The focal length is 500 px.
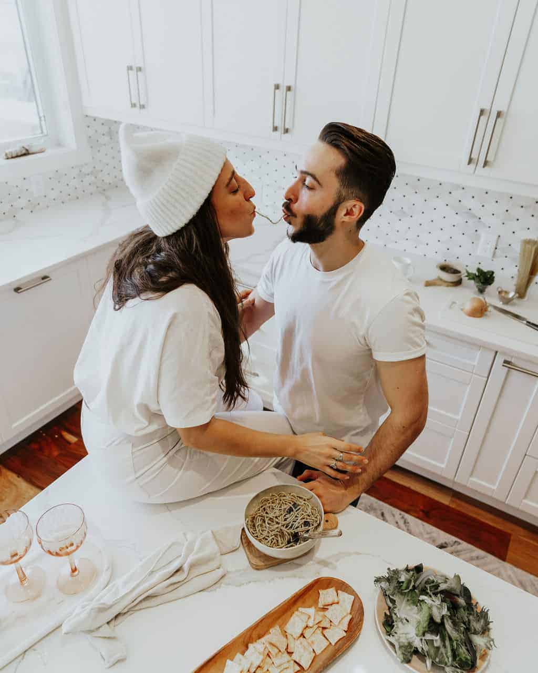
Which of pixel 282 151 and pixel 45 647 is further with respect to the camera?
pixel 282 151

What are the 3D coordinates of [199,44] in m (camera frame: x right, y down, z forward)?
(-0.32, -1.35, 2.30)

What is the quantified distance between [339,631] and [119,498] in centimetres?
59

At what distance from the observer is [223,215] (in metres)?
1.19

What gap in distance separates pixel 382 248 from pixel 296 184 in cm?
136

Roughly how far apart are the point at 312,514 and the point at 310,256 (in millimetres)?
756

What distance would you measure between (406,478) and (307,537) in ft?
5.21

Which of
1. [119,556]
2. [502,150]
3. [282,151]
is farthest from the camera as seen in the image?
[282,151]

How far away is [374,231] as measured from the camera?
8.71 feet

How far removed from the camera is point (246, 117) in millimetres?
2340

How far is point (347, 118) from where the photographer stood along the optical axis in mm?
2092

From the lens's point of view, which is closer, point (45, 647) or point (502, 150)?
point (45, 647)

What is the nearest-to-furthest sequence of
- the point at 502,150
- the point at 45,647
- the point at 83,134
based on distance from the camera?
the point at 45,647
the point at 502,150
the point at 83,134

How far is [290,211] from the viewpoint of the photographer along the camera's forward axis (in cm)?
141

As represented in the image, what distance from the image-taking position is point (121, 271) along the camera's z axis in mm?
1213

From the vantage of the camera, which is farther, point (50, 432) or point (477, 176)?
point (50, 432)

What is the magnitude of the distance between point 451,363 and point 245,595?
4.64 feet

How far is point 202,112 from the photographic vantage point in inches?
96.6

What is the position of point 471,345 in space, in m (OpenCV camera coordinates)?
(0.82, 0.04, 2.01)

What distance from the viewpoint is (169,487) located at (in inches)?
46.6

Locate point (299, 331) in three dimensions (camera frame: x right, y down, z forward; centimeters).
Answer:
(9, -2, 153)

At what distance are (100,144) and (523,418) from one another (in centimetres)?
287

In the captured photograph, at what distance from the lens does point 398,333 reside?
4.22ft
